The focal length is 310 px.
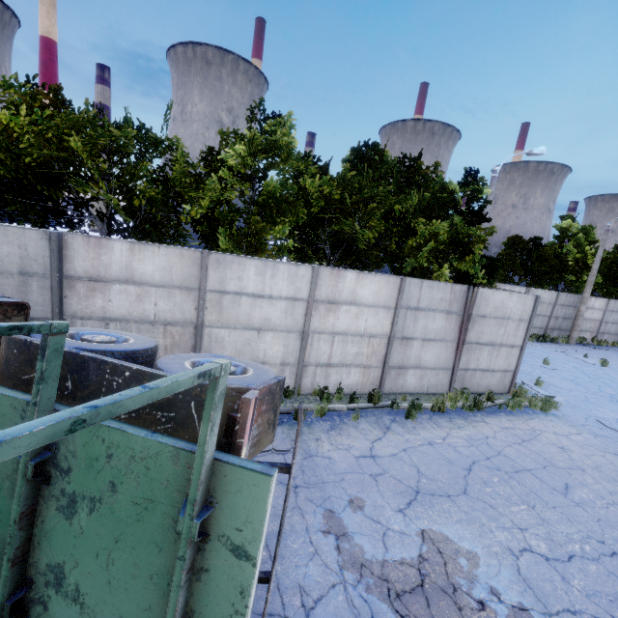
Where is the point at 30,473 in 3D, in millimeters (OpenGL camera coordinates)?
(-2122, -1254, -2354)

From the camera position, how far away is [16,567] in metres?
2.42

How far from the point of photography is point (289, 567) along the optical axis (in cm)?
412

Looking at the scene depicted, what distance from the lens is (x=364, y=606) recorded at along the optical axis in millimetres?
3793

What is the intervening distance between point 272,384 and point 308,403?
5905 millimetres

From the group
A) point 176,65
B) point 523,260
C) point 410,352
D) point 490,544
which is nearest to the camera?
point 490,544

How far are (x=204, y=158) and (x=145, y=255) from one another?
355 cm

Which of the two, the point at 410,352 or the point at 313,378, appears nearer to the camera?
the point at 313,378

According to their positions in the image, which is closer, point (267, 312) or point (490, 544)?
point (490, 544)

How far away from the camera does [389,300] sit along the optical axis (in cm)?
908

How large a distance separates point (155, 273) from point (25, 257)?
2374 mm

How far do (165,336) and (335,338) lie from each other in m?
4.45

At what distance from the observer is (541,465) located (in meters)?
7.28

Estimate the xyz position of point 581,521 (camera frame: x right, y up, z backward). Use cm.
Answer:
(505, -394, -572)

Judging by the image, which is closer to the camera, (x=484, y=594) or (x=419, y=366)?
(x=484, y=594)

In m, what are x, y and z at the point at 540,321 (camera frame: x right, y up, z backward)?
(17.33, -0.90, -23.16)

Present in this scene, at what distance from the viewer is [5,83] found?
7.38 metres

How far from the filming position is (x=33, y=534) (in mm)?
2496

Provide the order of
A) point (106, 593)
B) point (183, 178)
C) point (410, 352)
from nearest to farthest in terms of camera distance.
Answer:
point (106, 593), point (183, 178), point (410, 352)

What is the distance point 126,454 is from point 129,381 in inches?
23.1

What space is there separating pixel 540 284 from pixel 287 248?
25.0 meters

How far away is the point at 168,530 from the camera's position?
7.43 feet

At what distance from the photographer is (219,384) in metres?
2.08
